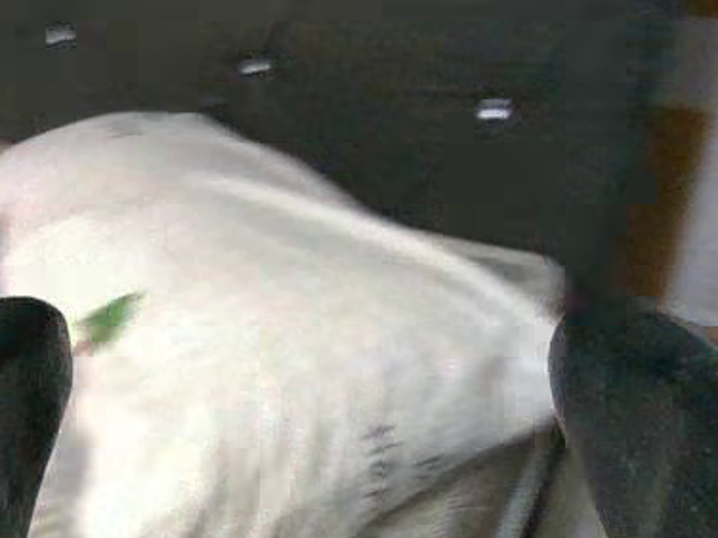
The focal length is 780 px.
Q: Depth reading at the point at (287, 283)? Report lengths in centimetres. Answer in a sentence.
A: The camera is separated from the point at (287, 283) by 54 cm.
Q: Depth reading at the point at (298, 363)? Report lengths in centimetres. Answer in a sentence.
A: The camera is separated from the point at (298, 363) by 49 cm.
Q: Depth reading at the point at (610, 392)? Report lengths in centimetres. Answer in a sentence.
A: The camera is separated from the point at (610, 392) by 9 cm.
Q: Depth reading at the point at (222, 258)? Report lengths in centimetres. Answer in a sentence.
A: The camera is separated from the point at (222, 258) by 55 cm.
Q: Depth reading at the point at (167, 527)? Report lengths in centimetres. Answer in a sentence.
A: The camera is separated from the point at (167, 527) by 42 cm.
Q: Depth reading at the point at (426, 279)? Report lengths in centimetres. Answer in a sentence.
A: The camera is separated from the point at (426, 279) by 56 cm.
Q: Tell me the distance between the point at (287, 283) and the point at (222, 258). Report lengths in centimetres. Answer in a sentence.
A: The Euclidean distance from the point at (287, 283) to the point at (222, 258) measures 5 cm.
